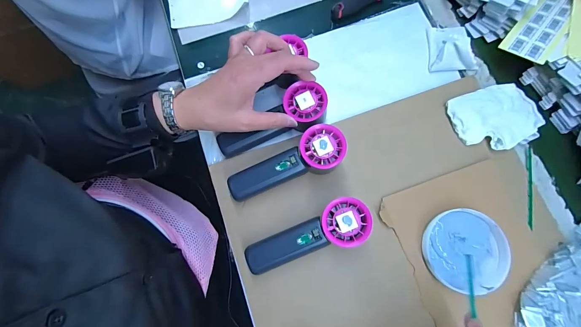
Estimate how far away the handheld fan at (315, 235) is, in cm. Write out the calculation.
Edge pixels: (244, 251), (371, 215)
True span ≈ 16.3 cm
Span in pixels = √((371 − 244)² + (251 − 215)²) = 132 px
Focal length ≈ 280 px
Distance = focal length × true span / span in pixels = 280 × 16.3 / 132 = 34.6 cm
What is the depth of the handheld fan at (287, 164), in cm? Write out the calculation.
Edge pixels: (234, 200), (343, 133)
True span ≈ 16.6 cm
Span in pixels = √((343 − 234)² + (200 − 133)²) = 128 px
Distance = focal length × true span / span in pixels = 280 × 16.6 / 128 = 36.3 cm
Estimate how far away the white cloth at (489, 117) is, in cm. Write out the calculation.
Edge pixels: (455, 132), (536, 105)
True span ≈ 12.1 cm
Span in pixels = √((536 − 455)² + (132 − 105)²) = 85 px
Distance = focal length × true span / span in pixels = 280 × 12.1 / 85 = 39.9 cm
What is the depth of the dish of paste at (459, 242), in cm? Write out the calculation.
Edge pixels: (421, 250), (510, 250)
True span ≈ 11.2 cm
Span in pixels = 510 − 421 = 89 px
Distance = focal length × true span / span in pixels = 280 × 11.2 / 89 = 35.2 cm
